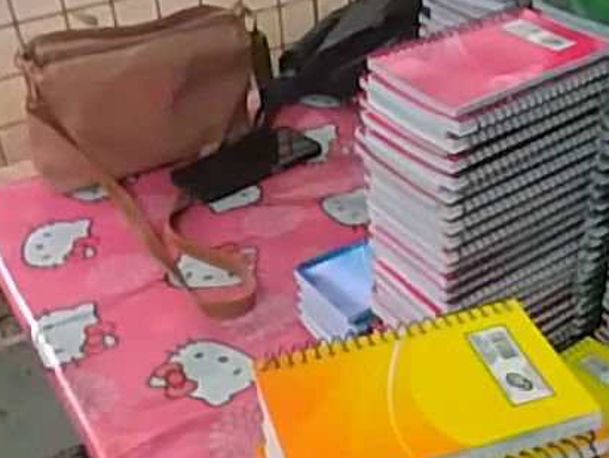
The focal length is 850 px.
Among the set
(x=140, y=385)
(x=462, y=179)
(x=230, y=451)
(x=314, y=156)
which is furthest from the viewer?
(x=314, y=156)

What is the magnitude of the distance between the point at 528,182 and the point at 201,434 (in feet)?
1.039

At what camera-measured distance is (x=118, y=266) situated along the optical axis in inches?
33.53

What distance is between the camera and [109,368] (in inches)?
28.84

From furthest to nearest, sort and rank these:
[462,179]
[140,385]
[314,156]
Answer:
[314,156], [140,385], [462,179]

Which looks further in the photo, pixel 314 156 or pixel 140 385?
pixel 314 156

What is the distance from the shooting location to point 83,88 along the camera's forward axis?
2.964 feet

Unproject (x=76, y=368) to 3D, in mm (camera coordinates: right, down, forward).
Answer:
(-188, 116, 727)

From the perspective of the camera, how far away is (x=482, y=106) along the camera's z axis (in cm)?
46.6

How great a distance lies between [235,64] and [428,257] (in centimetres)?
51.2

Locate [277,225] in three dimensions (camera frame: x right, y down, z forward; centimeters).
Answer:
(-2.7, -0.3, 88.5)

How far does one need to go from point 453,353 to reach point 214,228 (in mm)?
536

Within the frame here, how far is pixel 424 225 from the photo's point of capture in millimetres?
523

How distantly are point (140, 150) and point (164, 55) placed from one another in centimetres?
10.4

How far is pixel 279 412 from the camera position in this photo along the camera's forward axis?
0.364 metres

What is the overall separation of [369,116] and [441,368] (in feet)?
0.640

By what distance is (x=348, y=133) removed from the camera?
1.058 metres

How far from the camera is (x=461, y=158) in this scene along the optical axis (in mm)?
478

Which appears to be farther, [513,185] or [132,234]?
[132,234]

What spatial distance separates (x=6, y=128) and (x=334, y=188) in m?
0.386

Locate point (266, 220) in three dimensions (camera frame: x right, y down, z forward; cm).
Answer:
(-3.8, -0.8, 89.5)

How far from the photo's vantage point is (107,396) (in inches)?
27.46

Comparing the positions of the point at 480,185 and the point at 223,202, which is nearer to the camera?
the point at 480,185
